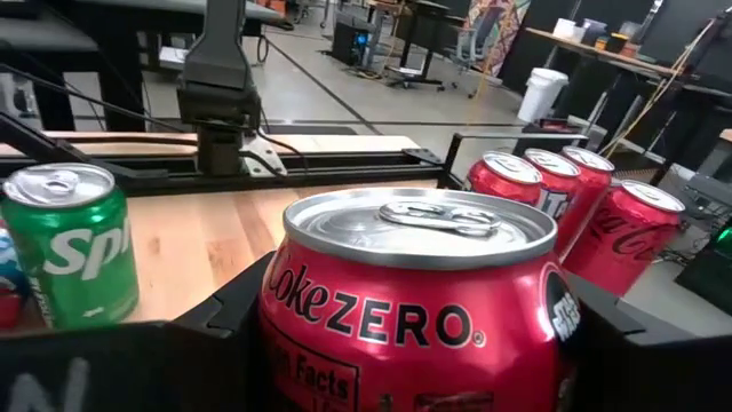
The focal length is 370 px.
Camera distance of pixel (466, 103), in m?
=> 4.00 m
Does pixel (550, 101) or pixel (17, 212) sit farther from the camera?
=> Pixel (550, 101)
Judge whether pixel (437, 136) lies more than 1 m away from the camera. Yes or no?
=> Yes
